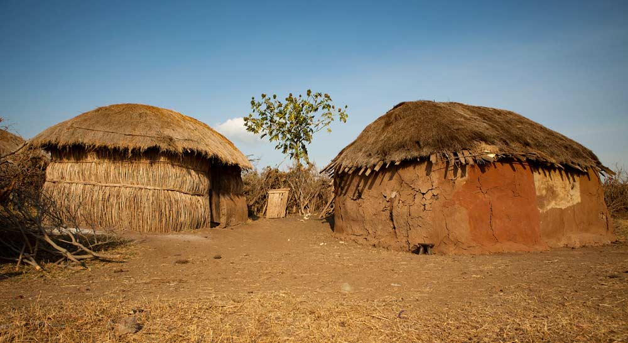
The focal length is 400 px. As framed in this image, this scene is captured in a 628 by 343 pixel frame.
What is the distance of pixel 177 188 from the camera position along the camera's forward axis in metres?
10.3

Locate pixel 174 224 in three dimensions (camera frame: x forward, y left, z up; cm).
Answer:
(1010, 354, -135)

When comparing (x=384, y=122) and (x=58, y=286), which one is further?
(x=384, y=122)

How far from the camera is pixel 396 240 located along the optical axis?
8289 millimetres

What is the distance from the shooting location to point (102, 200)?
935 centimetres

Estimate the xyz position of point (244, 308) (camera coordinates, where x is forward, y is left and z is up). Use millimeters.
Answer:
(4156, 726, -1429)

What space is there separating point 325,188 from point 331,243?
276 inches

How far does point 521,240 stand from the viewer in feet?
25.6

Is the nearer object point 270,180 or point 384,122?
point 384,122

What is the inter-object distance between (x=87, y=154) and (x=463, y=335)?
9.42 metres

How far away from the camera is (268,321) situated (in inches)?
149

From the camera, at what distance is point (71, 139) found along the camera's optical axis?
31.0 ft

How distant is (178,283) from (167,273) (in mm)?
664

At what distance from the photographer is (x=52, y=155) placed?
991cm

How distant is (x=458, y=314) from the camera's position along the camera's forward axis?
3.93 metres

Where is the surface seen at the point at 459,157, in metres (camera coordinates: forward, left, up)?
(7.55, -2.76, 0.26)

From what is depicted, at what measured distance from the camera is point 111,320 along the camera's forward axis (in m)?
3.65

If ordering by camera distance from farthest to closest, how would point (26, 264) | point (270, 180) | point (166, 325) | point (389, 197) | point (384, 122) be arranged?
1. point (270, 180)
2. point (384, 122)
3. point (389, 197)
4. point (26, 264)
5. point (166, 325)

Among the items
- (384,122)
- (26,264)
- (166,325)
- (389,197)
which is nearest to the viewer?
(166,325)

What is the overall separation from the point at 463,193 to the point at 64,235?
7364 millimetres

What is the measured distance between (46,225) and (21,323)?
3.55 meters

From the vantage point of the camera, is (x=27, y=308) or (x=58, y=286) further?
(x=58, y=286)

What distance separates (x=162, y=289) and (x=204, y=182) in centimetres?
648
